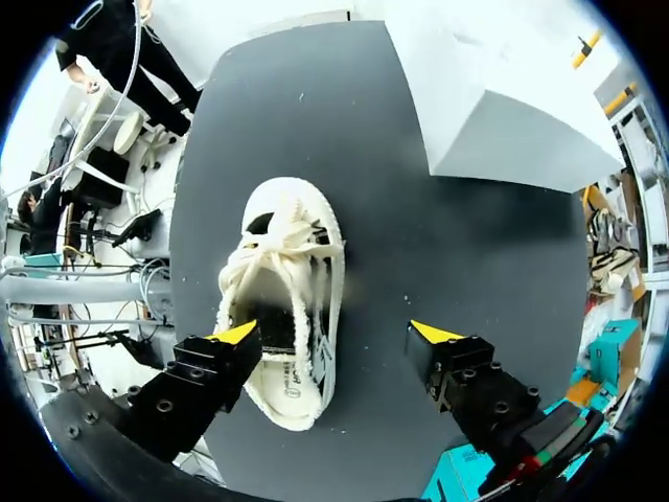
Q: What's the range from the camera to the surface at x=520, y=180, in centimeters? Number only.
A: 20.1
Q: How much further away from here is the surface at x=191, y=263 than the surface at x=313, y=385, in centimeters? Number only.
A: 10.3
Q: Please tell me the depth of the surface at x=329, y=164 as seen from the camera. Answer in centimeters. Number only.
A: 24.1
